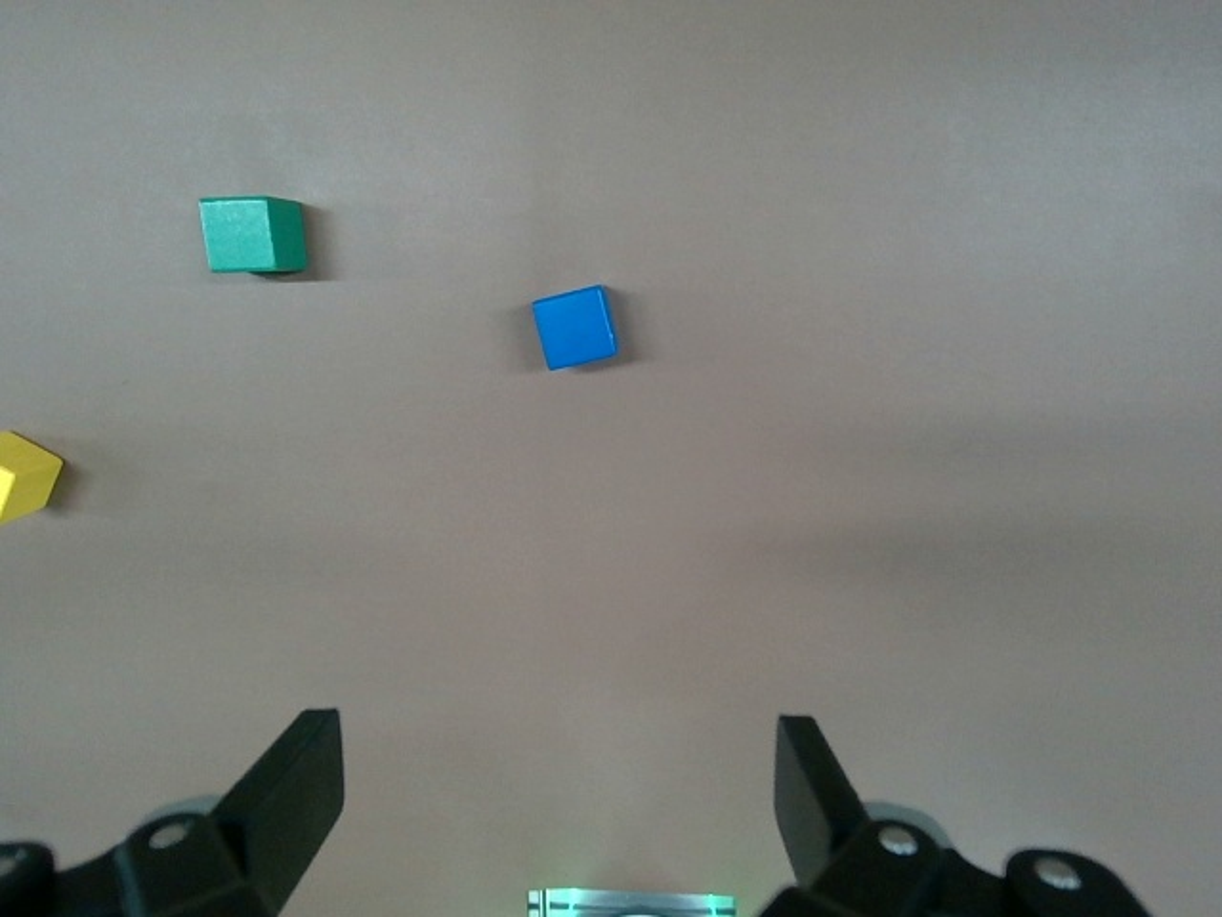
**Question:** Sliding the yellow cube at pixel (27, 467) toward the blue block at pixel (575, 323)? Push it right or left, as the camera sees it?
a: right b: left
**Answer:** a

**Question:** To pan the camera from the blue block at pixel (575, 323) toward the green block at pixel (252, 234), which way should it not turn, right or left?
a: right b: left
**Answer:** a

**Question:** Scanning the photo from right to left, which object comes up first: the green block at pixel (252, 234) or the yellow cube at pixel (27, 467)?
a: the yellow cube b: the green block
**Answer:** b

